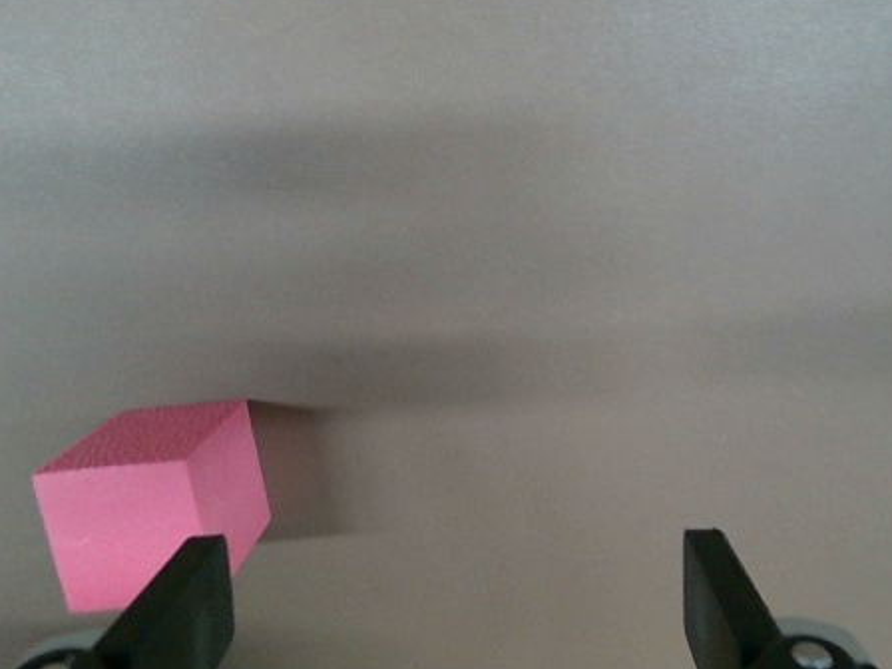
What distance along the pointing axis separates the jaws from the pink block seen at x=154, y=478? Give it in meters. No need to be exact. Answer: 0.12 m
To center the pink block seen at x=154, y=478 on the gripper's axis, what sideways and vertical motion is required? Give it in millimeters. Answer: 119 mm to the left, then 33 mm down
